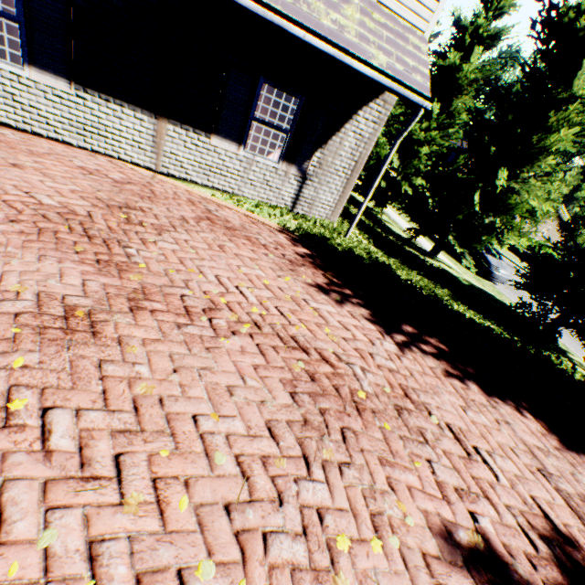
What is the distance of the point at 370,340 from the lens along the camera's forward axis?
422cm

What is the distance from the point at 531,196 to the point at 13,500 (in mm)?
15157

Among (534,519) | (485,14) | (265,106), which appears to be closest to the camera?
(534,519)

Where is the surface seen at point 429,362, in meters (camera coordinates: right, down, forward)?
(2.04, 1.04, 4.36)

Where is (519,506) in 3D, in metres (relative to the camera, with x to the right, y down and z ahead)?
(2.27, 2.14, 2.93)

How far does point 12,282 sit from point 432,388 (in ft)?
16.3

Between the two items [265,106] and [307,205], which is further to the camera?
[265,106]

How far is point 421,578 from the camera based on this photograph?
2109 millimetres

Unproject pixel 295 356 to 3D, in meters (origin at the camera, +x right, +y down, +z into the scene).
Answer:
(0.04, 0.76, 3.43)

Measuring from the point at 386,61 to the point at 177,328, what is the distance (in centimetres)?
602

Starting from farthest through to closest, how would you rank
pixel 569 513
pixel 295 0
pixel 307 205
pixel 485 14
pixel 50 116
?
pixel 485 14 → pixel 307 205 → pixel 50 116 → pixel 295 0 → pixel 569 513

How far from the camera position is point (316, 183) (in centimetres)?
771

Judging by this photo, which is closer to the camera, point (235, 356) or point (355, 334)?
point (235, 356)

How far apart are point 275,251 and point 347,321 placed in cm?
201

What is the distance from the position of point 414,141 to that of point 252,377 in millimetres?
16885

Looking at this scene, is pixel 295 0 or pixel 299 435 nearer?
pixel 299 435

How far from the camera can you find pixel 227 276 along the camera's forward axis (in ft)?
14.1

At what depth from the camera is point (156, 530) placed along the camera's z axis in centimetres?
179

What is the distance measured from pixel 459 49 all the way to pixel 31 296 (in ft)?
59.7

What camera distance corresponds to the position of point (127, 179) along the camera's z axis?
593 cm

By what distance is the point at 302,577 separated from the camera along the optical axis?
6.08ft

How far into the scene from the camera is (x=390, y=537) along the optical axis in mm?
2234

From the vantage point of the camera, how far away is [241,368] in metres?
3.02
